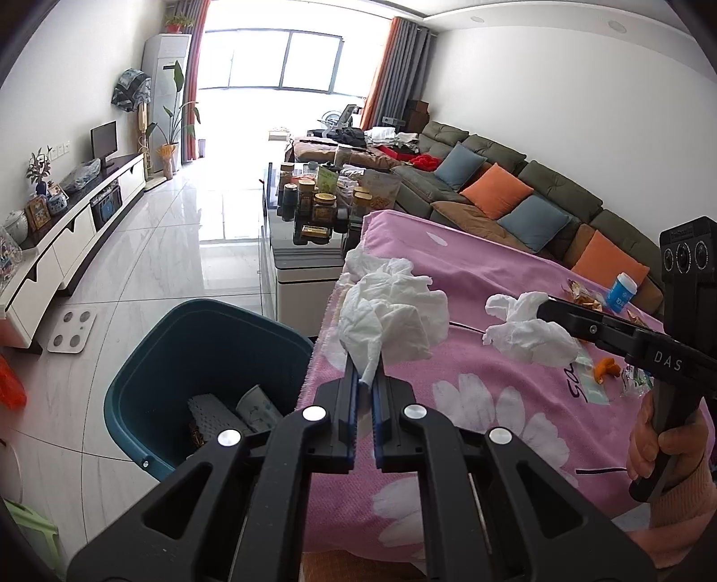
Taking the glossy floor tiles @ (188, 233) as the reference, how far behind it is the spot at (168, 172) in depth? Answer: 0.64 metres
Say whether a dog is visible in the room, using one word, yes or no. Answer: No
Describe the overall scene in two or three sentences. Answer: A bright living room has a long sofa with colourful cushions along the right wall, a low white cabinet on the left and a large window at the back. In the foreground, black gripper jaws hold crumpled white tissue beside a table with a pink floral cloth and a dark teal bin. Another handheld gripper on the right also holds a piece of white tissue.
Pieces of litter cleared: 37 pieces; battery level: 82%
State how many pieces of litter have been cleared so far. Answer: 37 pieces
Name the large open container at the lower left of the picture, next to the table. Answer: A dark teal bin
